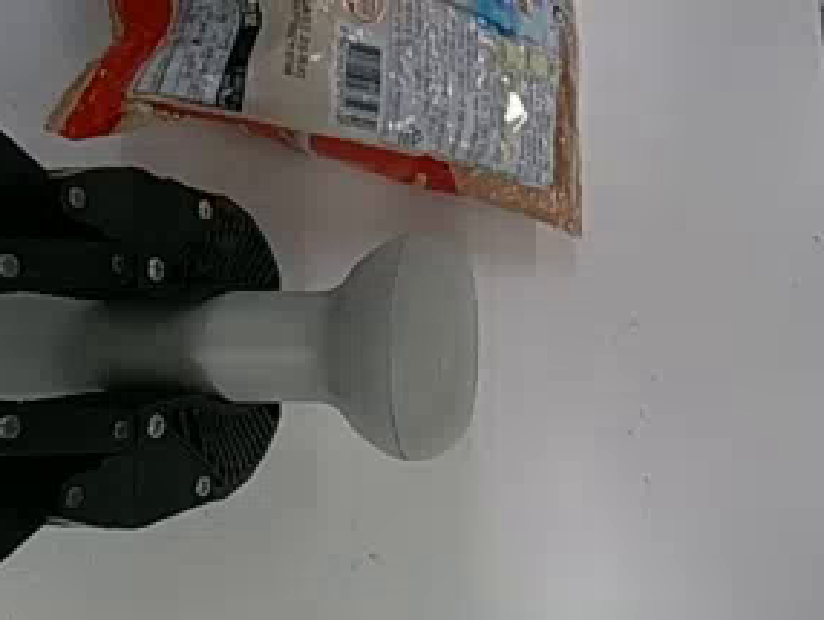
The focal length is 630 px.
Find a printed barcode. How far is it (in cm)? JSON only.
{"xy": [358, 113], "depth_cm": 23.6}
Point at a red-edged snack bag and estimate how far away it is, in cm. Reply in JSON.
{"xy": [393, 85], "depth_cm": 24.3}
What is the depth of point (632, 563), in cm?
34.7
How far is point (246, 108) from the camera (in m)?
0.218
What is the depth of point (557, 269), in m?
0.336
